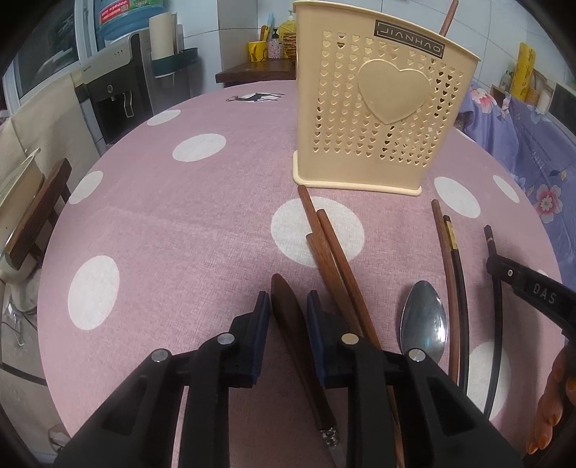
Give a pixel on the metal spoon, and its distance along the optical axis in cm. Not visible? Then just say NOT_FOUND.
(425, 324), 10.2cm
Where in the image can you see the pink dotted tablecloth? Not visible? Then just say NOT_FOUND.
(179, 234)
